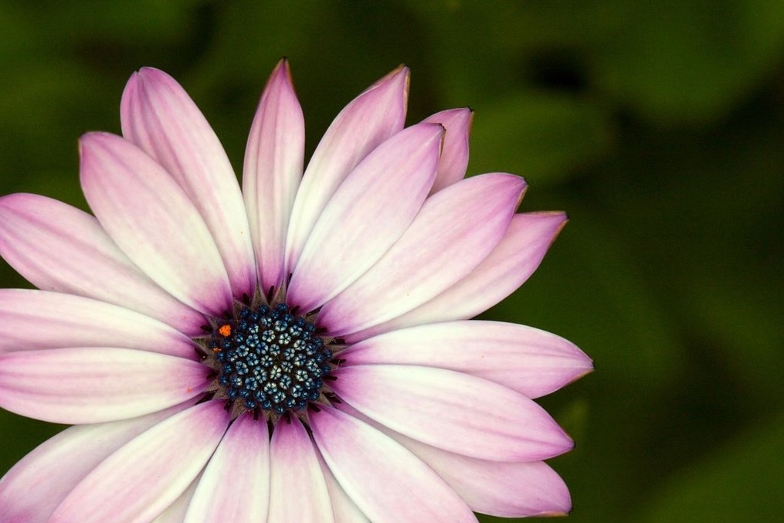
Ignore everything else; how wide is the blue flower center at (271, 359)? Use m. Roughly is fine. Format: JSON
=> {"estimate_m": 0.01}
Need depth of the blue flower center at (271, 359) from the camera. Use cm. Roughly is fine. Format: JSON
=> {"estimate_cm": 14}
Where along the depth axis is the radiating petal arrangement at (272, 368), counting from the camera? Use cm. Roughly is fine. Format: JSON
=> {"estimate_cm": 14}
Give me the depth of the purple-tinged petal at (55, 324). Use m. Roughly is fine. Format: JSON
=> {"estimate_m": 0.13}
